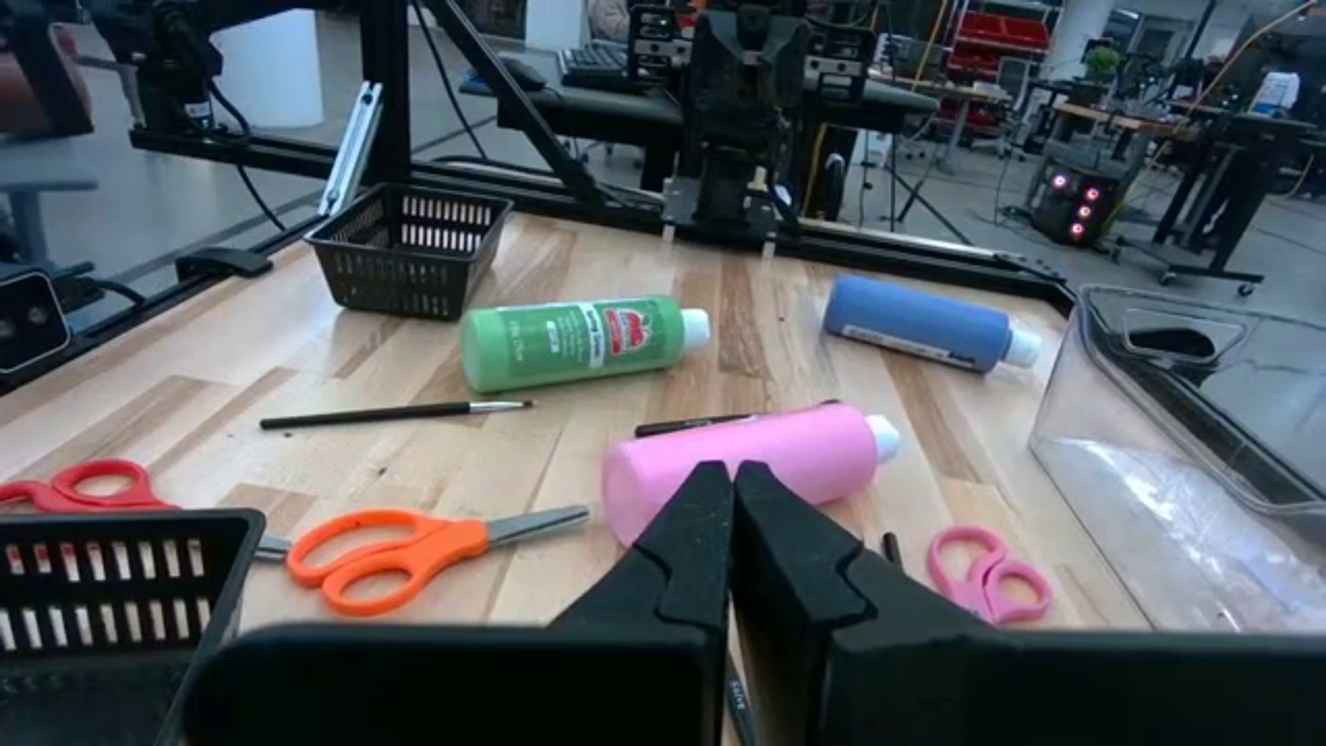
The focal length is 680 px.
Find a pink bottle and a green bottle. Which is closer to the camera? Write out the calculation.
Pink bottle: pixel (821, 444), depth ≈ 33.3 cm
Green bottle: pixel (531, 345), depth ≈ 39.0 cm
Depths: 33.3 < 39.0
Answer: pink bottle
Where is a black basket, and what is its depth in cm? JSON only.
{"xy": [407, 220], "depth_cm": 57.3}
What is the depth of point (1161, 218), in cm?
408.7
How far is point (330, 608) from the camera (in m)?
0.256
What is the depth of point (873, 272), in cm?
72.4
